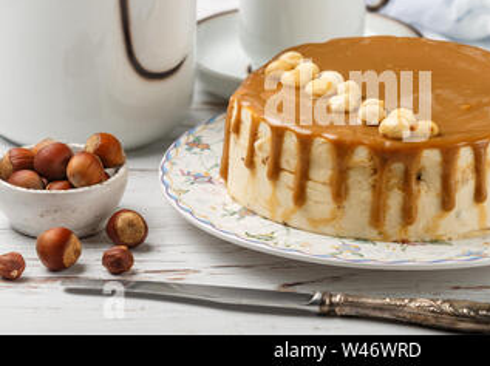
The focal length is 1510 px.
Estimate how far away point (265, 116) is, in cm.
77.4
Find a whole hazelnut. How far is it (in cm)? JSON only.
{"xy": [57, 249], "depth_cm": 74.0}
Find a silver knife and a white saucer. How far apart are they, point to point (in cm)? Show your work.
Silver knife: pixel (326, 306), depth ≈ 72.0 cm
White saucer: pixel (234, 59), depth ≈ 98.9 cm
Gap across the image ≈ 14.4 cm
Depth gap = 98.9 - 72.0 = 26.9 cm
Total distance = √(gap across the image² + depth gap²) = √(14.4² + 26.9²) = 30.5 cm
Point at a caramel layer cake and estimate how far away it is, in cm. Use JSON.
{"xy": [388, 139], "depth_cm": 74.7}
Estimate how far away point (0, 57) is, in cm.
83.2
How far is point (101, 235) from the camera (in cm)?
78.5
